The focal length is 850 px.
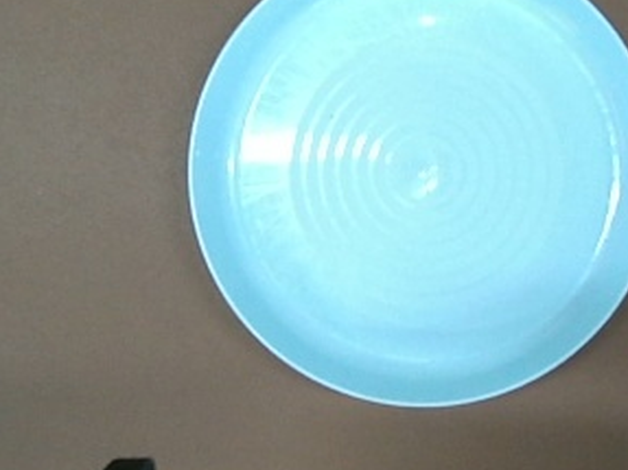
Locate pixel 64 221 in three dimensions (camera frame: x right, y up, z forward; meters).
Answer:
(-0.101, 0.006, 0.374)

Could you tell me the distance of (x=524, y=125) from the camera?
1.101ft

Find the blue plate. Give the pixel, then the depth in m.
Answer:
(425,189), 0.343 m

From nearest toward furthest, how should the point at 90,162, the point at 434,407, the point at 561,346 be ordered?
the point at 561,346 < the point at 434,407 < the point at 90,162

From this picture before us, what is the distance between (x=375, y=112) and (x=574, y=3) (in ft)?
0.30

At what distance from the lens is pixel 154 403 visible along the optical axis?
1.211ft

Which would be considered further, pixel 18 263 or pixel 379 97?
pixel 18 263

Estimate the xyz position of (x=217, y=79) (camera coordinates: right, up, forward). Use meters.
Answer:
(-0.037, 0.062, 0.344)

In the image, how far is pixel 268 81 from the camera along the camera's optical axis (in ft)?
1.15

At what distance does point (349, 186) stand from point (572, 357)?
115 mm

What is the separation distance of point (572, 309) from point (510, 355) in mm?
31

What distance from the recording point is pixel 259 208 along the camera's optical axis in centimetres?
35.3

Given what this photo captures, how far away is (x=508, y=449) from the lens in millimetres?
344

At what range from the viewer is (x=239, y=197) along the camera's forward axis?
353 mm

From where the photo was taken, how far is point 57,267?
375 millimetres

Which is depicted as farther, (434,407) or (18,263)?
(18,263)

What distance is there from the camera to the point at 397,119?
345 millimetres

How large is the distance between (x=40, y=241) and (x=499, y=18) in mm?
211
